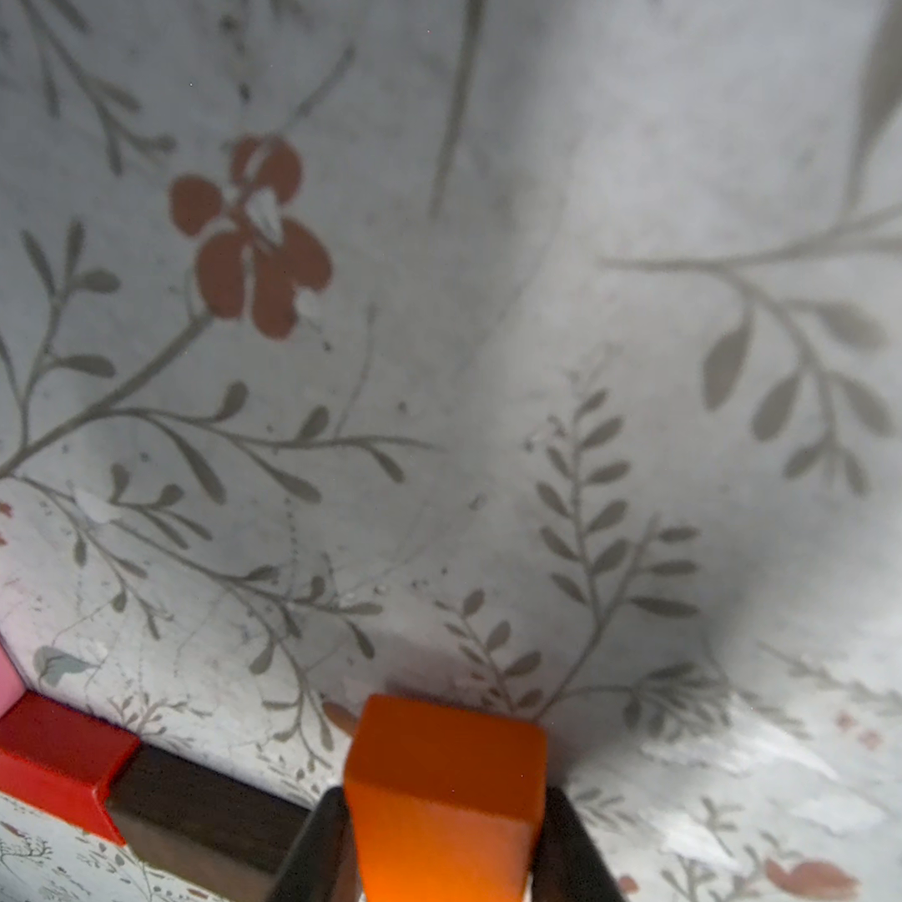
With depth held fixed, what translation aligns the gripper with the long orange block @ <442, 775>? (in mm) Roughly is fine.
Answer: Left by 3 millimeters; up by 15 millimeters
